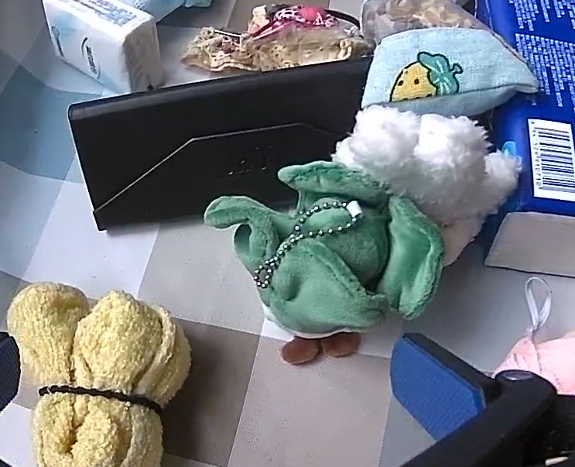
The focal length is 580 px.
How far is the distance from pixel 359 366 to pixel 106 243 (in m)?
0.140

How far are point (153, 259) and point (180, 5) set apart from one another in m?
0.171

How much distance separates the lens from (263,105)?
259 mm

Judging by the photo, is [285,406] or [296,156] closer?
[285,406]

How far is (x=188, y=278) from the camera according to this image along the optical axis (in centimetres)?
27.5

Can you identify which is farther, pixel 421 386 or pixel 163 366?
pixel 163 366

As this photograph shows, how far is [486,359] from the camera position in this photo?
25.0 cm

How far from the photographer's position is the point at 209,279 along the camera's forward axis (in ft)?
0.900

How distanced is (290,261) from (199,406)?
88 mm

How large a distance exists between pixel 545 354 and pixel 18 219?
26.6cm

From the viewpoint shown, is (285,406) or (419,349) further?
(285,406)

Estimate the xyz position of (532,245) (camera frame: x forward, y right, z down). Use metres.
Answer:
(0.243, 0.110, 0.006)

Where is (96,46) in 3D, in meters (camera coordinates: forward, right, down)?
(0.299, -0.106, -0.105)

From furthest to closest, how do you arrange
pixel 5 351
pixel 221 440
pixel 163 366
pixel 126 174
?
pixel 126 174 → pixel 221 440 → pixel 163 366 → pixel 5 351

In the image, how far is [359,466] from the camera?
0.232m

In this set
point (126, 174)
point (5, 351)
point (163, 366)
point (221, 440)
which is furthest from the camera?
point (126, 174)

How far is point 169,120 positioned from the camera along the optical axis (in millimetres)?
257

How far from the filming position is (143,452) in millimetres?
204

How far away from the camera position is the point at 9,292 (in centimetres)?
26.9

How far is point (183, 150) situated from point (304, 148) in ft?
0.186

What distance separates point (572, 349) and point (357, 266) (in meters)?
0.095

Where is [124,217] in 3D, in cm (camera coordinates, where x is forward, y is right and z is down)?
(27.7, -8.0, -0.8)

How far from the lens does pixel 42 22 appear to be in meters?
0.333
